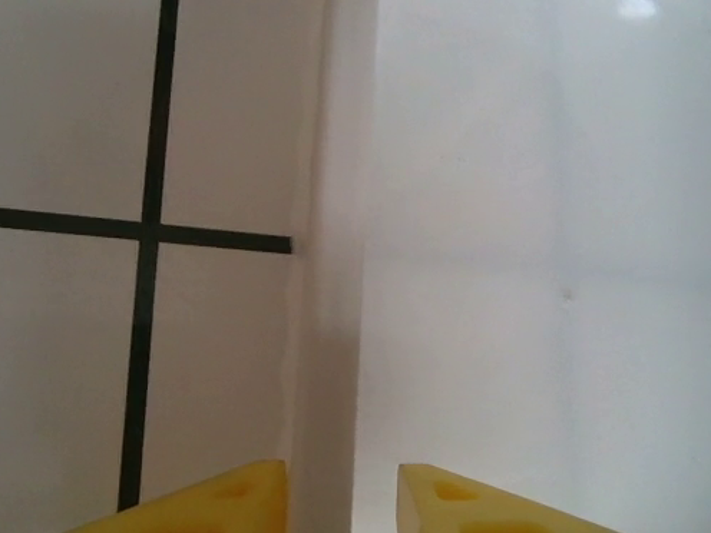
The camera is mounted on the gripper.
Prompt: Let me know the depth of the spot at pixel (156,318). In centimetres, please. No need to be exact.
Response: 11

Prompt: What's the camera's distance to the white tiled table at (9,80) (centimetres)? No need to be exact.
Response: 11

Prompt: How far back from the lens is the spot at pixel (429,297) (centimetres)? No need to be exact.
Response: 14

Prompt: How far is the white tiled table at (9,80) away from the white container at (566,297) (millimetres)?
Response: 137

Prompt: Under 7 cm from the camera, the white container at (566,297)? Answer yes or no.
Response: no

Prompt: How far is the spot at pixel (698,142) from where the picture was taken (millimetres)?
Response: 169

